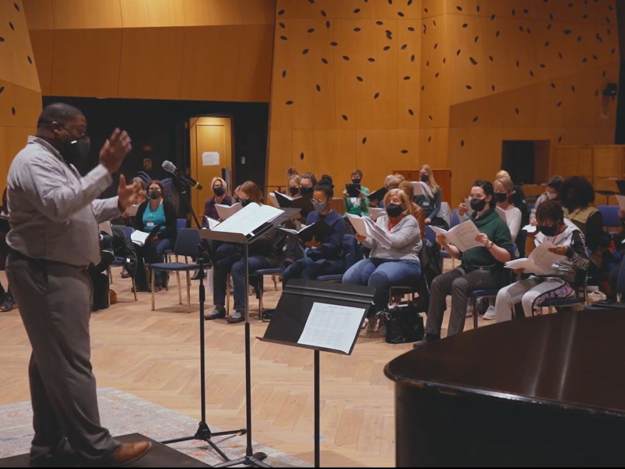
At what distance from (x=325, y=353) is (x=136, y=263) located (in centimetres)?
403

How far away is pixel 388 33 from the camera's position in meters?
15.7

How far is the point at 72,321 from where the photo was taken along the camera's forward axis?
135 inches

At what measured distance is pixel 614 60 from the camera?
16563 millimetres

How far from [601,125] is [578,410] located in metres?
15.1

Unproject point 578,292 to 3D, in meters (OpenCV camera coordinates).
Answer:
(2.00, 0.44, 6.33)

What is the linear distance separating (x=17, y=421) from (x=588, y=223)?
463cm

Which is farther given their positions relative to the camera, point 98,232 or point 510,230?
point 510,230

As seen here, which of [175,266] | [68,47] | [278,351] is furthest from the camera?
[68,47]

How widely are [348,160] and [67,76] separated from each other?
515cm

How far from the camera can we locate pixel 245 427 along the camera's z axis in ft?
15.5

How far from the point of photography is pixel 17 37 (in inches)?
509

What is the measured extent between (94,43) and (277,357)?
30.9 feet

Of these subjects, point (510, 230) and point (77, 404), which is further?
point (510, 230)

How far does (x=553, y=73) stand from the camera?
1603 centimetres

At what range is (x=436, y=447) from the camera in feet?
9.10

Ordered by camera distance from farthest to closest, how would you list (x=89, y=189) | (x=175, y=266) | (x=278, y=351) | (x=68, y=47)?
(x=68, y=47) → (x=175, y=266) → (x=278, y=351) → (x=89, y=189)

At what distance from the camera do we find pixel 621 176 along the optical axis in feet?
51.2

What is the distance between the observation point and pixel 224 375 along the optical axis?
232 inches

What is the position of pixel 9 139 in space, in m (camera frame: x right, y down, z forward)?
(-4.47, -1.40, 12.62)

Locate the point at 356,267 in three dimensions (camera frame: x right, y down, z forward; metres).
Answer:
(0.38, 0.28, 7.20)

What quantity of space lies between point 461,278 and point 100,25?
31.8 feet
